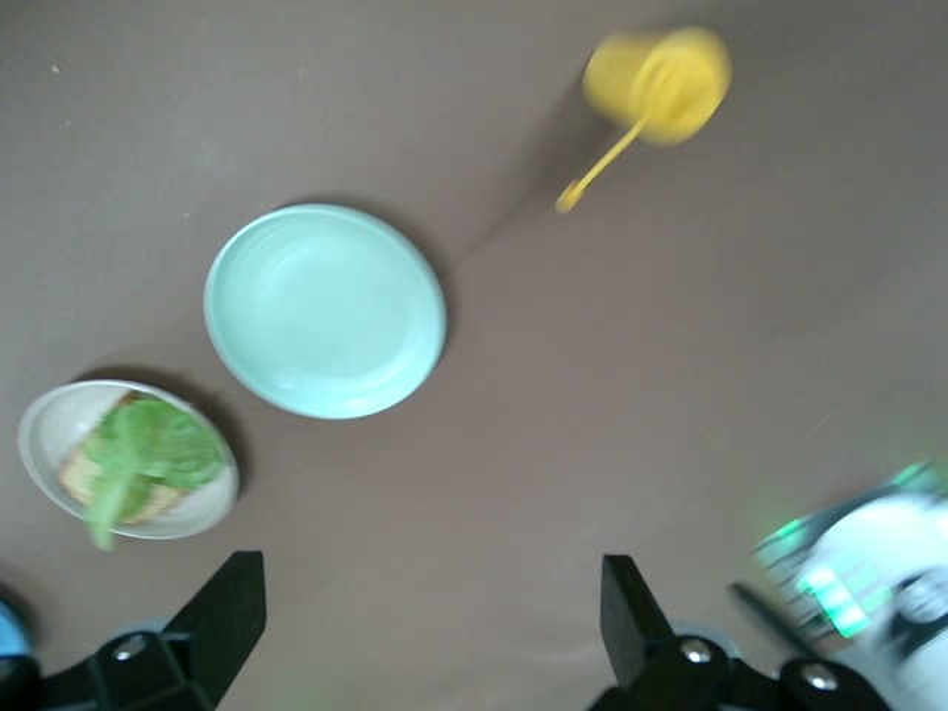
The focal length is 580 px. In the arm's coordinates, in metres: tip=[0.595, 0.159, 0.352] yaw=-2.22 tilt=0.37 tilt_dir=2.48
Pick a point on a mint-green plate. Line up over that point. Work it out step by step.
Mint-green plate: pixel (323, 311)
Spot straight below the gripper: (462, 230)
Gap right in the image ≈ -0.125 m
Gap up in the image ≈ -0.071 m
Image right, in the arm's axes = (cos(yaw), sin(yaw)) = (cos(-2.22), sin(-2.22)) = (-0.605, -0.797)
Image up, in the arm's axes = (-sin(yaw), cos(yaw)) = (0.797, -0.605)
Move = gap right × image right + gap up × image up = -0.125 × (-0.605, -0.797) + (-0.071) × (0.797, -0.605) = (0.019, 0.143) m
Goal = tip + move = (0.595, 0.159) + (0.019, 0.143) = (0.614, 0.302) m
Distance to move = √(0.019² + 0.143²) = 0.144 m
Lined up to begin with (within 0.02 m)? 0.144 ≥ 0.02, so no
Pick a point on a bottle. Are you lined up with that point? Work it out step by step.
Bottle: pixel (658, 83)
Spot straight below the gripper: (462, 230)
Gap right in the image ≈ 0.106 m
Gap up in the image ≈ 0.117 m
Image right, in the arm's axes = (cos(yaw), sin(yaw)) = (cos(-2.22), sin(-2.22)) = (-0.605, -0.797)
Image up, in the arm's axes = (-sin(yaw), cos(yaw)) = (0.797, -0.605)
Move = gap right × image right + gap up × image up = 0.106 × (-0.605, -0.797) + 0.117 × (0.797, -0.605) = (0.029, -0.155) m
Goal = tip + move = (0.595, 0.159) + (0.029, -0.155) = (0.624, 0.004) m
Distance to move = √(0.029² + (-0.155)²) = 0.158 m
Lined up (within 0.02 m)? 0.158 ≥ 0.02, so no
